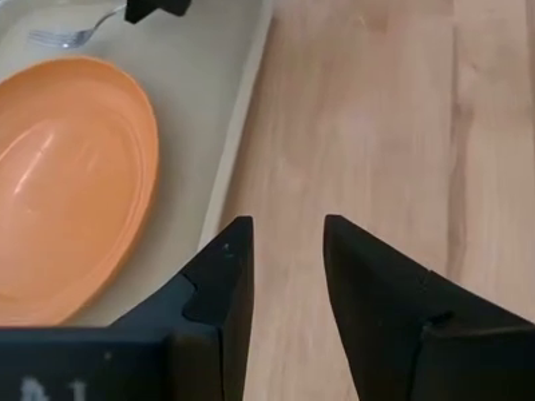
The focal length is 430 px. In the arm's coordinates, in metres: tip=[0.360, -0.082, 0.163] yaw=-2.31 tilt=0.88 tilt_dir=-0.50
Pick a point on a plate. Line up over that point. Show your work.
Plate: at (26, 206)
Where the gripper would land: (347, 332)
Error right in the picture ≈ -0.264 m
Error up in the picture ≈ 0.113 m
Picture right, in the arm's axes = (cos(yaw), sin(yaw)) = (cos(-2.31), sin(-2.31)) = (-0.674, -0.739)
Picture up, in the arm's axes = (-sin(yaw), cos(yaw)) = (0.739, -0.674)
Move = error right × picture right + error up × picture up = -0.264 × (-0.674, -0.739) + 0.113 × (0.739, -0.674) = (0.261, 0.119) m
Goal = tip + move = (0.360, -0.082) + (0.261, 0.119) = (0.621, 0.037) m
Length of the move = √(0.261² + 0.119²) = 0.287 m
Lined up already (within 0.02 m)? 0.287 ≥ 0.02, so no
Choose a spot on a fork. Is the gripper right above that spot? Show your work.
Fork: at (67, 40)
Where the gripper would land: (347, 332)
Error right in the picture ≈ -0.259 m
Error up in the picture ≈ 0.299 m
Picture right, in the arm's axes = (cos(yaw), sin(yaw)) = (cos(-2.31), sin(-2.31)) = (-0.674, -0.739)
Picture up, in the arm's axes = (-sin(yaw), cos(yaw)) = (0.739, -0.674)
Move = error right × picture right + error up × picture up = -0.259 × (-0.674, -0.739) + 0.299 × (0.739, -0.674) = (0.396, -0.010) m
Goal = tip + move = (0.360, -0.082) + (0.396, -0.010) = (0.756, -0.092) m
Length of the move = √(0.396² + (-0.010)²) = 0.396 m
Lined up (within 0.02 m)? 0.396 ≥ 0.02, so no
